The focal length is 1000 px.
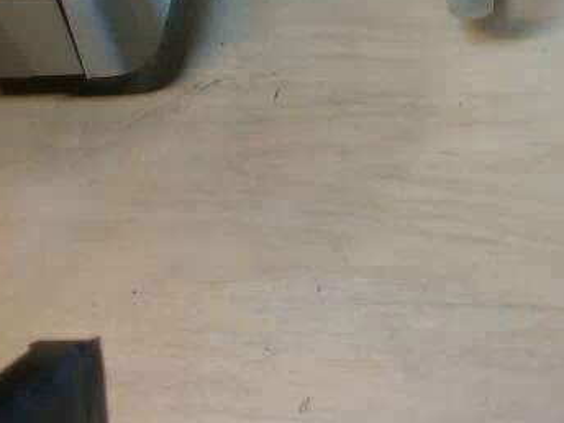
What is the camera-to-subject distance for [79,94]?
0.378 m

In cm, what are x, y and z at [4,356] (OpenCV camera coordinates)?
(-8.6, 4.5, 32.7)

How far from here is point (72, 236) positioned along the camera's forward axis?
1.129 feet

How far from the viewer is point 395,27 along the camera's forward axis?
1.180 feet

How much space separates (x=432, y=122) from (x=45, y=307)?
13.9 centimetres

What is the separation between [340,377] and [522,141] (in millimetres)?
98

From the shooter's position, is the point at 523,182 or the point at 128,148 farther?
the point at 128,148

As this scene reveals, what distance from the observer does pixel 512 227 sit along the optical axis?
0.307 m

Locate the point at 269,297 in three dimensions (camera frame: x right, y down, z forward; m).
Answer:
(-0.004, 0.027, 0.315)

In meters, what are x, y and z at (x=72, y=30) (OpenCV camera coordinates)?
(-0.070, -0.061, 0.343)

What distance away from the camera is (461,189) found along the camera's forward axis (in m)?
0.318

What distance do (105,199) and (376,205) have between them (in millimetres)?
94

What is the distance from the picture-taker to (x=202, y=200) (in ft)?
1.115

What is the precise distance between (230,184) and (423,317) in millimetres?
84

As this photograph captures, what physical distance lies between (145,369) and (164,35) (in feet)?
0.442

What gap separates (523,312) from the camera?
29.2 centimetres

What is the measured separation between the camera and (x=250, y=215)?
0.332 metres

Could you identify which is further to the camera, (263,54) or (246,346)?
(263,54)

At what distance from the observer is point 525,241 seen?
303mm

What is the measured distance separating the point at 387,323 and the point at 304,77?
102mm

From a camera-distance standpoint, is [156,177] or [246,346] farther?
[156,177]
